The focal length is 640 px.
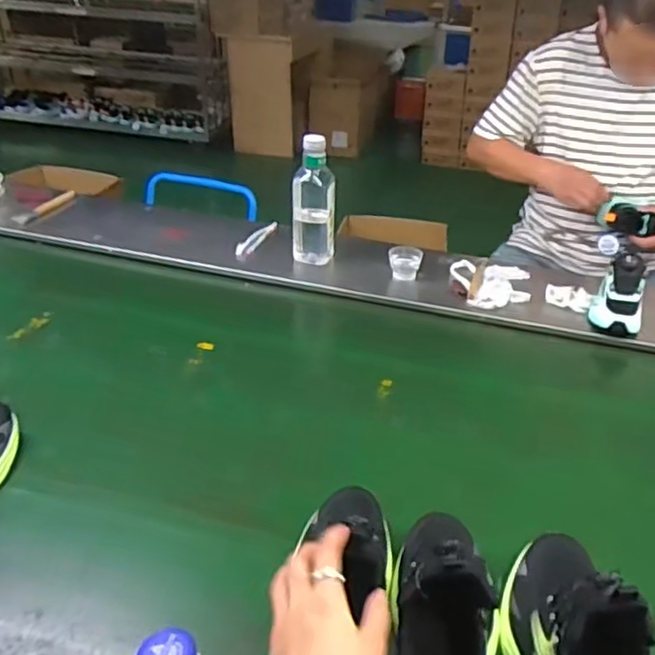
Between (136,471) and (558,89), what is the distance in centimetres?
117.0

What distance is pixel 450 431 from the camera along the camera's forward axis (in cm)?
91.2

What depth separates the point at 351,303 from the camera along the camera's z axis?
1.159 meters

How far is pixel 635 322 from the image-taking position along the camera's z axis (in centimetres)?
102.9

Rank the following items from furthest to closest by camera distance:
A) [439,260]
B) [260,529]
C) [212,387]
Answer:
[439,260] > [212,387] > [260,529]

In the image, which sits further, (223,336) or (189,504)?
(223,336)

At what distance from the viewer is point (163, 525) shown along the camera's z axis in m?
0.785

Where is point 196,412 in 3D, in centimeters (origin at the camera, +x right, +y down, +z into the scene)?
(-18.4, 12.0, 93.2)

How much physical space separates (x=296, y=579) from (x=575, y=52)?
1.290 metres

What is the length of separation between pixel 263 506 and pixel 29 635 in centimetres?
27.4

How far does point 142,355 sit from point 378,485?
428 millimetres

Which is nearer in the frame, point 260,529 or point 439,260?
point 260,529

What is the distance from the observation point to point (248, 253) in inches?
50.94

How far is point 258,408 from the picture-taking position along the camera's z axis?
950 millimetres

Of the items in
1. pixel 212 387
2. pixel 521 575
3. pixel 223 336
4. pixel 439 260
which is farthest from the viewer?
pixel 439 260

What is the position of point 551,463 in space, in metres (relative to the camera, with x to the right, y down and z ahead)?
(0.313, 0.189, 0.872)

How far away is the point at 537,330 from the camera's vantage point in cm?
111.6

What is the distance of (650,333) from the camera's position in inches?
55.50

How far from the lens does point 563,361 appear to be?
1.109 m

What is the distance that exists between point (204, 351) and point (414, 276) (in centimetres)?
42.2

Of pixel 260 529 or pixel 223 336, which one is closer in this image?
pixel 260 529

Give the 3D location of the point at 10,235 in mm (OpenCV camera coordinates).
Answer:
(-628, -185, 1323)

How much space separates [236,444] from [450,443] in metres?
0.294
